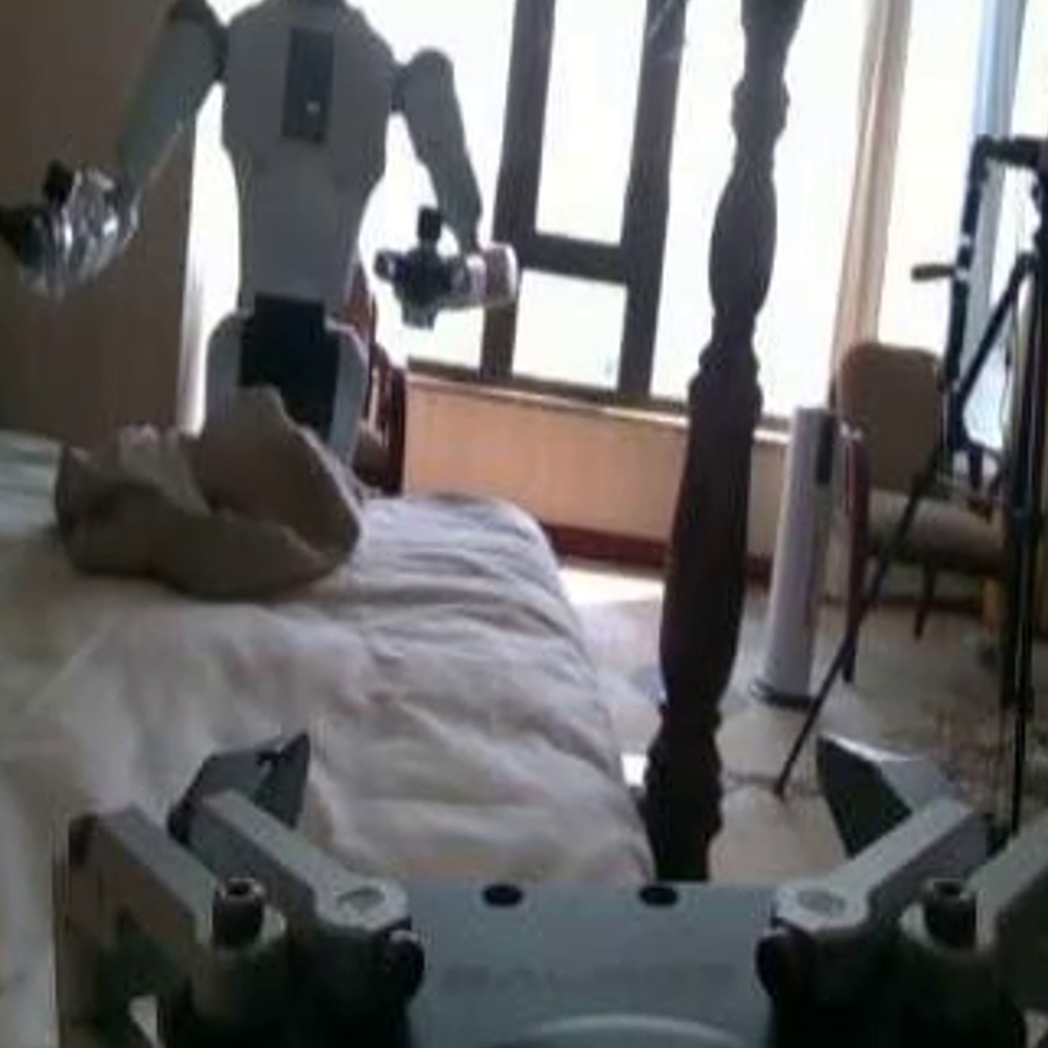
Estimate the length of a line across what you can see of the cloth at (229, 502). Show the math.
Physical size ≈ 30.0 cm
Opposite edges: (71, 555), (337, 466)
Size in pixels = √((337 − 71)² + (555 − 466)²) = 280 px
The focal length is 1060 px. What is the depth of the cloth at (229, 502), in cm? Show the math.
Depth = focal length × physical size / size in pixels = 1060 × 30.0 / 280 = 113.6 cm
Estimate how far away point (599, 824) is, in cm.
71.7
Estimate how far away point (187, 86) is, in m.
1.812
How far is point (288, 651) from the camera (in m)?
0.903
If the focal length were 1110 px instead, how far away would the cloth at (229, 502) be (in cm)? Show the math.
Depth = focal length × physical size / size in pixels = 1110 × 30.0 / 280 = 118.9 cm
